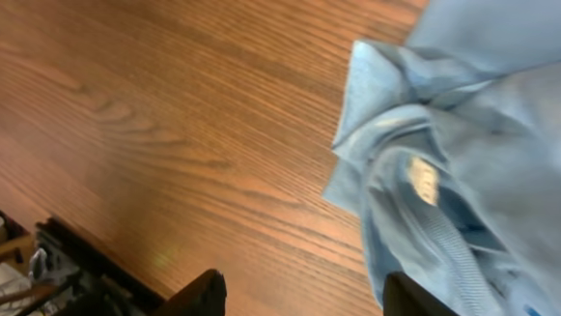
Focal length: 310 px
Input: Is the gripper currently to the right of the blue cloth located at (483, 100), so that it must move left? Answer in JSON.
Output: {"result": false}
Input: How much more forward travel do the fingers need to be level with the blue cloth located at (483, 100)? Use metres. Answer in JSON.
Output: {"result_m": 0.078}
